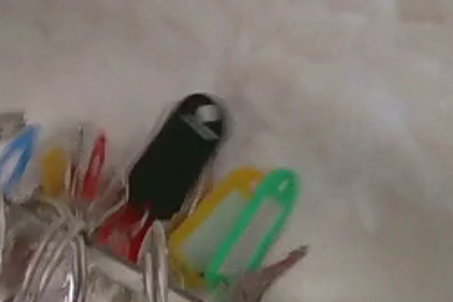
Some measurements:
(1) Does the black tag seen at (168, 169) measure less than 2 in from side to side? Yes or no?
Solution: yes
